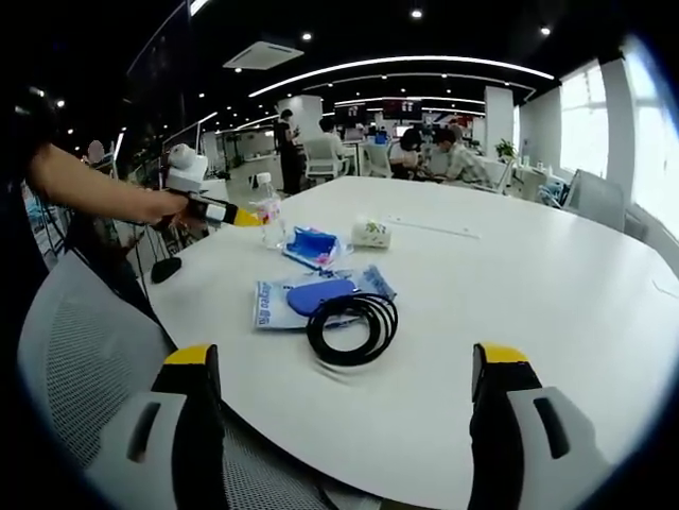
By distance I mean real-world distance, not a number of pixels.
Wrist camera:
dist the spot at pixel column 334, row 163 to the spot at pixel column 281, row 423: 117.1in
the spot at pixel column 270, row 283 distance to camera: 14.8in
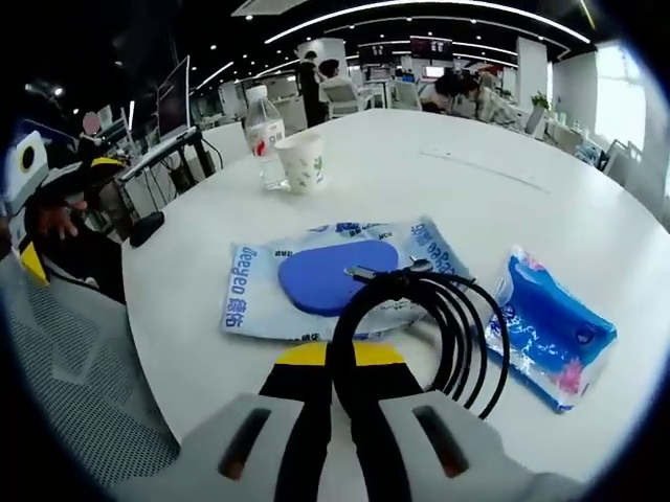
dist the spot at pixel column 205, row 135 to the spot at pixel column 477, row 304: 84.1in
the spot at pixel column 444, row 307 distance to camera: 5.4in
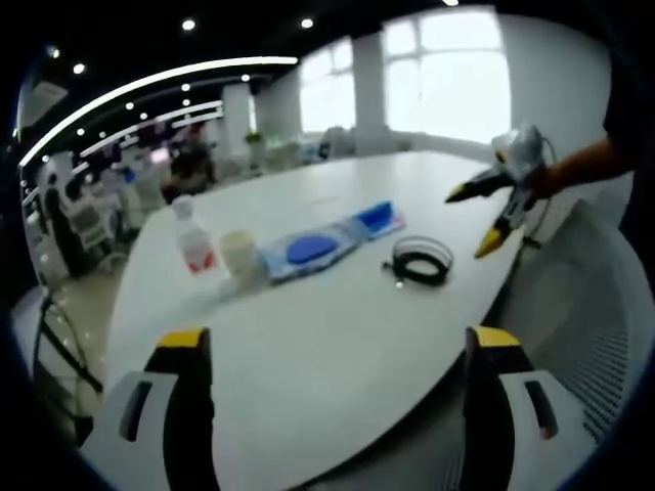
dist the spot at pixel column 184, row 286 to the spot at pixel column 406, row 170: 44.9in
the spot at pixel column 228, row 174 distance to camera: 87.4in
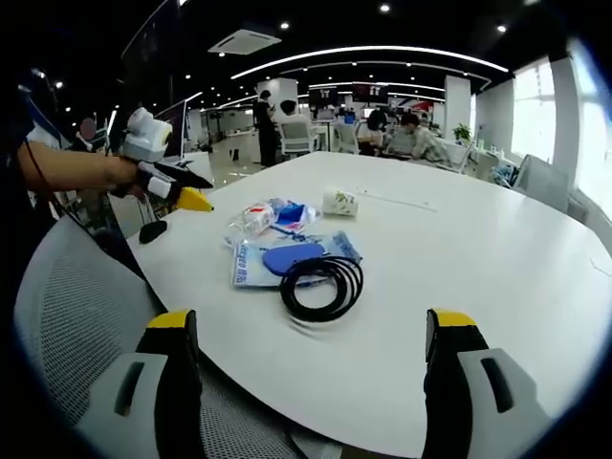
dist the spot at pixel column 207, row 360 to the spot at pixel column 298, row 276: 7.2in
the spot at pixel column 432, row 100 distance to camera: 161.9in
